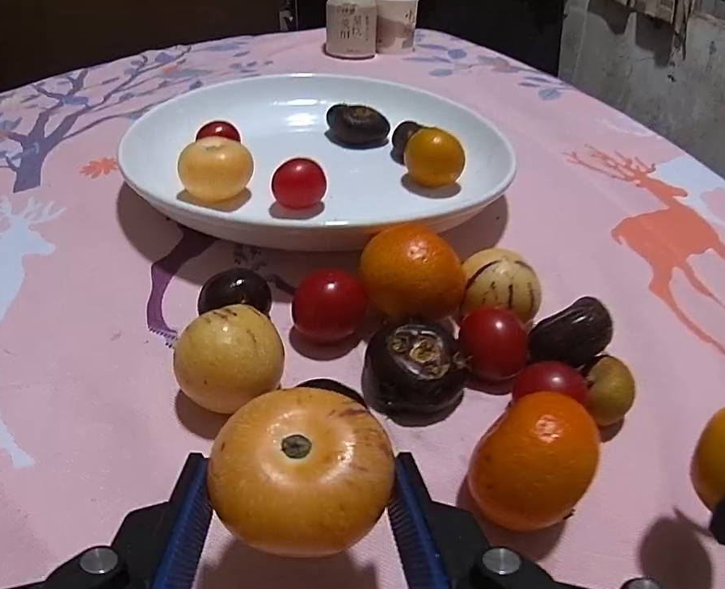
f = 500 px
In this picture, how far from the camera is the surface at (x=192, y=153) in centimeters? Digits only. 26.2
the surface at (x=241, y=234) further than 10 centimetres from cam yes
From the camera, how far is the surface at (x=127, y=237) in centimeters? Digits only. 26.5
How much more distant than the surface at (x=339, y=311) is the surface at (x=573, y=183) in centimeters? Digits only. 16.2
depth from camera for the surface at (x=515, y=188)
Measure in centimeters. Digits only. 34.6
